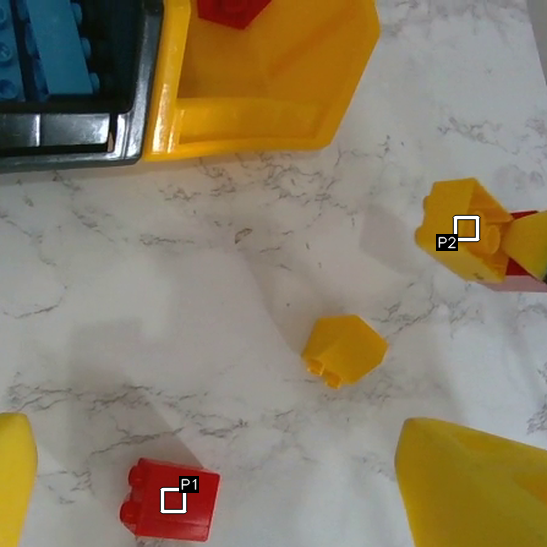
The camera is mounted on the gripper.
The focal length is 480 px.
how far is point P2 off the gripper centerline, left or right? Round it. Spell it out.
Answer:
Right eleven centimetres
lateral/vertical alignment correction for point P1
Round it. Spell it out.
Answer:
Left two centimetres, down twelve centimetres
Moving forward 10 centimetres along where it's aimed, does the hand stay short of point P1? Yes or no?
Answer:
No
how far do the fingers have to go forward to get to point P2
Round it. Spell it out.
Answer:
Thirteen centimetres
